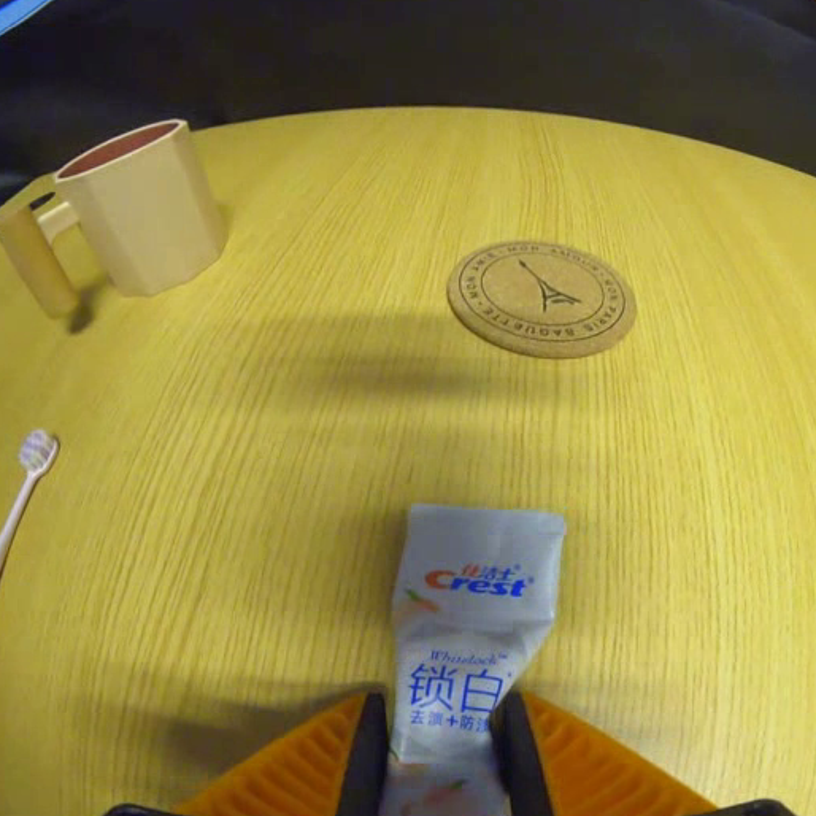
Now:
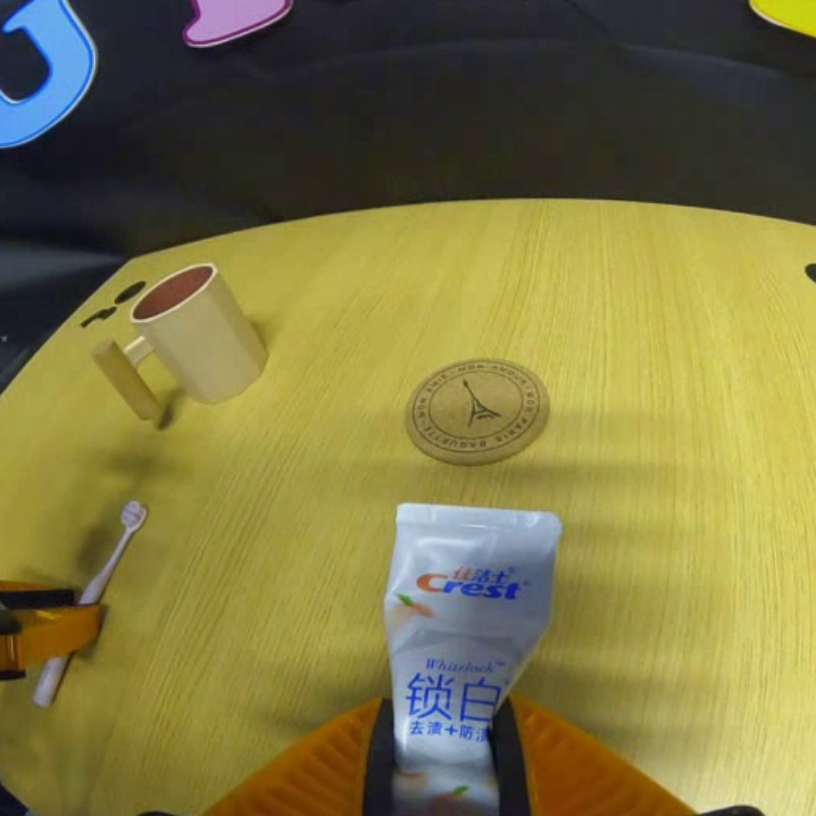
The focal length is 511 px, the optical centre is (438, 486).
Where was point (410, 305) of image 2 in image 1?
[412, 190]
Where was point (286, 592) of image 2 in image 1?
[306, 554]
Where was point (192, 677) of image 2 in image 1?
[164, 707]
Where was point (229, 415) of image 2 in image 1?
[173, 309]
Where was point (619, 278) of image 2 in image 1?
[649, 190]
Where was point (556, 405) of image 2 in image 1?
[633, 303]
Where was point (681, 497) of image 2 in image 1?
[796, 415]
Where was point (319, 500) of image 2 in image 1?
[337, 411]
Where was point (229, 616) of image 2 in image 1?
[210, 601]
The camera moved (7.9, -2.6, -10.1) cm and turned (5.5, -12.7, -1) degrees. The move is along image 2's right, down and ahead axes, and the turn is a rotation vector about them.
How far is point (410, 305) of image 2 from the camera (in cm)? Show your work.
In image 1: (412, 190)
Lens distortion: too large to triangulate
Depth ≈ 42.2 cm
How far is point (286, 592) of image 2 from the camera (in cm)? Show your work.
In image 1: (306, 554)
Lens distortion: too large to triangulate
Depth ≈ 27.8 cm
